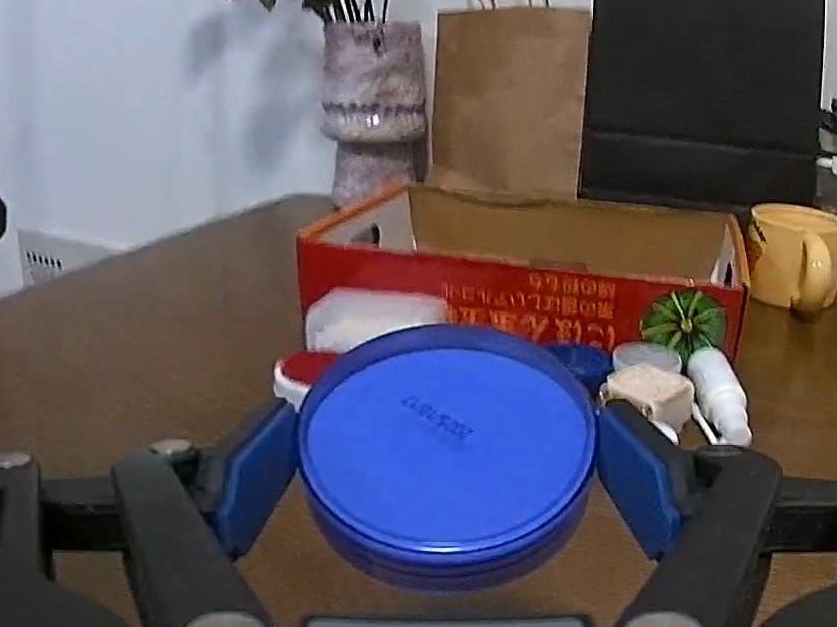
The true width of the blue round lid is 53 mm.
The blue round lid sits 132 mm from the camera.
